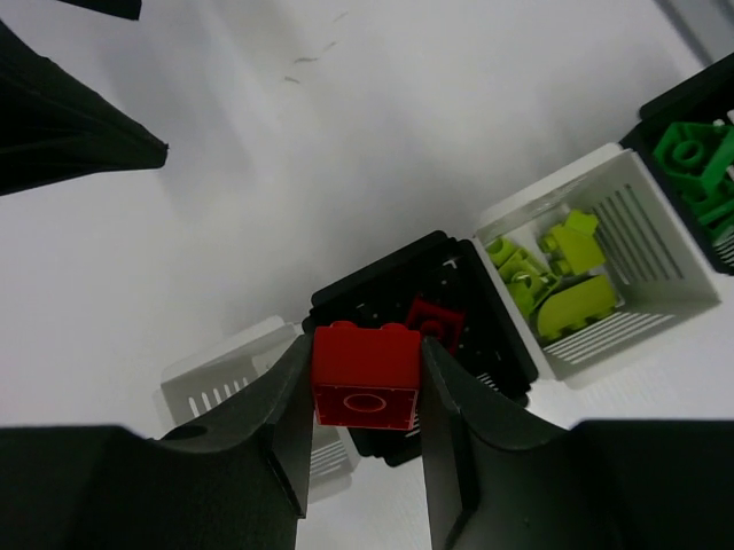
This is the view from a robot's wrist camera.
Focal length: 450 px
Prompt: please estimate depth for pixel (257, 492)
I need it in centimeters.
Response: Looks like 6.7 cm.

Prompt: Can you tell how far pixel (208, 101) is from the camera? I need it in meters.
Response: 0.336 m or so.

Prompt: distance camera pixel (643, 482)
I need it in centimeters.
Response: I'd estimate 3.2 cm.

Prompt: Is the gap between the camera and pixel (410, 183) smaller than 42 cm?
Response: Yes.

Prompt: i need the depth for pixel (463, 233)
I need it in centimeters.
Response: It's 30.3 cm away.

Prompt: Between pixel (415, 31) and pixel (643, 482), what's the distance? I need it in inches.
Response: ~13.4 in

